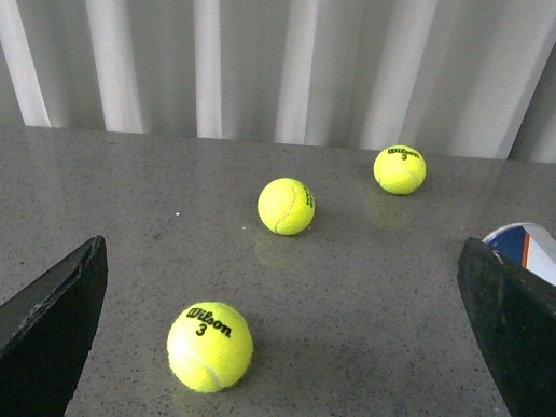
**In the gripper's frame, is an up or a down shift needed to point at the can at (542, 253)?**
Down.

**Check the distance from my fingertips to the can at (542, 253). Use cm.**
32.0cm.

